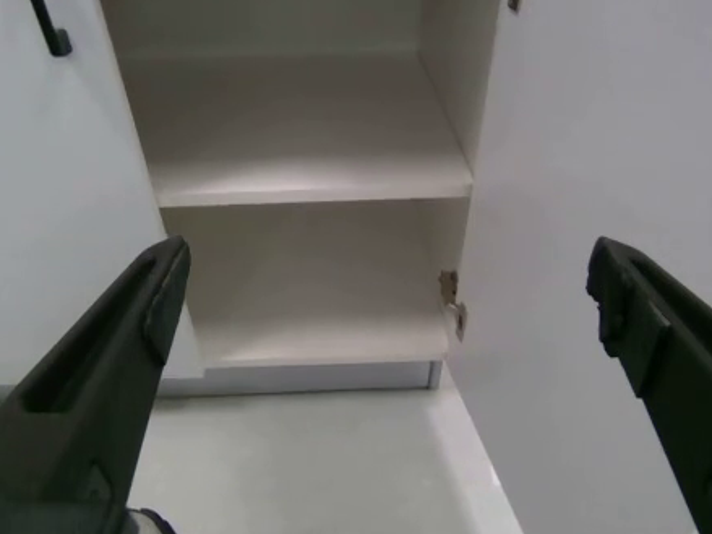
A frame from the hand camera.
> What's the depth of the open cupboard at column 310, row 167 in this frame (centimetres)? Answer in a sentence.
Measured from the camera, the open cupboard at column 310, row 167 is 63.1 cm away.
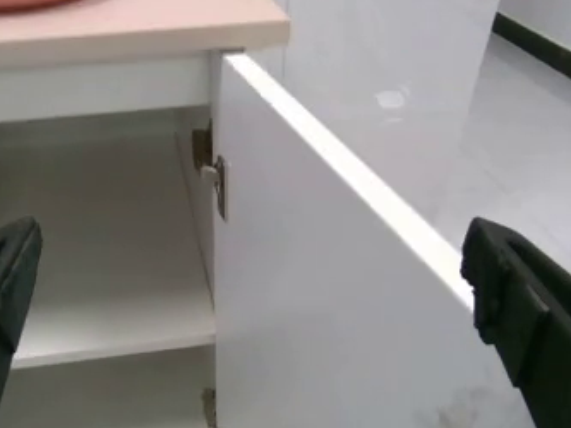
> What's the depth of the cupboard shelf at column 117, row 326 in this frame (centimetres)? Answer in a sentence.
Measured from the camera, the cupboard shelf at column 117, row 326 is 62.0 cm away.
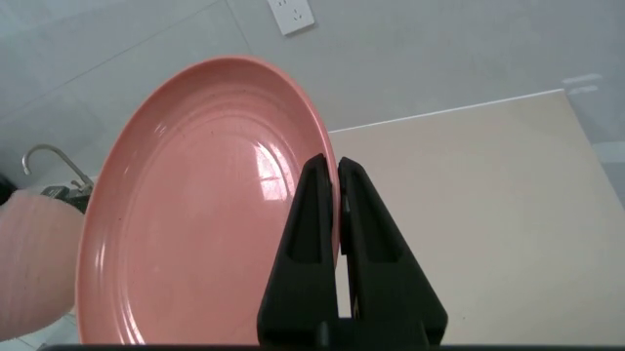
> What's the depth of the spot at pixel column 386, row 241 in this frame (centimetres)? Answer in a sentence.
Measured from the camera, the spot at pixel column 386, row 241 is 8.6 cm away.
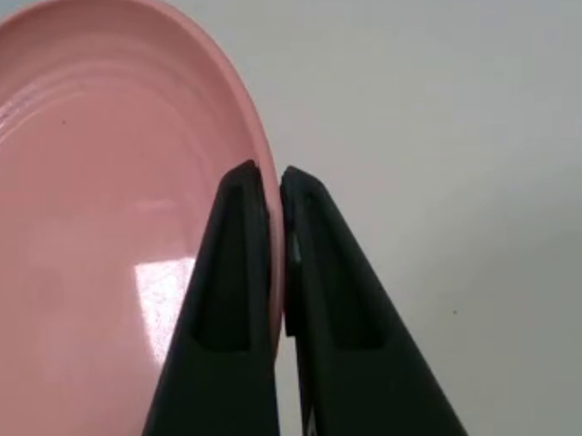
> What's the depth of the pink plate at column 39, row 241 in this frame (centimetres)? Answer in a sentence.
Measured from the camera, the pink plate at column 39, row 241 is 16.0 cm away.
